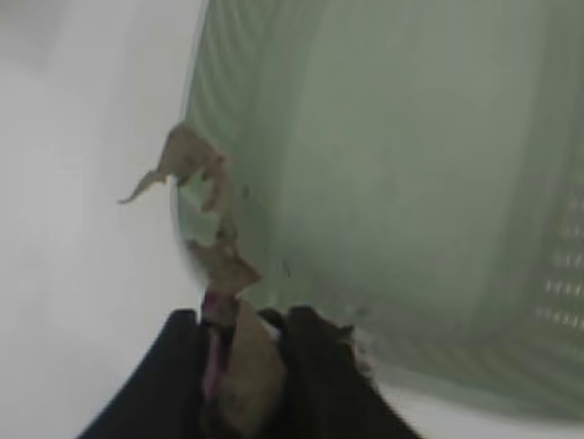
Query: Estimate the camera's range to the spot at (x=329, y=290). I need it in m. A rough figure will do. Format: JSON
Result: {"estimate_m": 0.28}
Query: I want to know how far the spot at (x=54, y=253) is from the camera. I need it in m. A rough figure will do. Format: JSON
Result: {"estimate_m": 0.27}
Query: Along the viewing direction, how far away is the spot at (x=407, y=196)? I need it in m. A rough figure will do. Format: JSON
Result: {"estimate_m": 0.28}
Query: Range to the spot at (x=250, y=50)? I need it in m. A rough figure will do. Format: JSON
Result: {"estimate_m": 0.27}
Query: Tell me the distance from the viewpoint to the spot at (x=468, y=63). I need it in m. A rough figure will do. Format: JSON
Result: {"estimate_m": 0.29}
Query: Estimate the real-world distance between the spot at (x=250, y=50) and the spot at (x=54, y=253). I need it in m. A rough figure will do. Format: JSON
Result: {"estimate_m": 0.11}
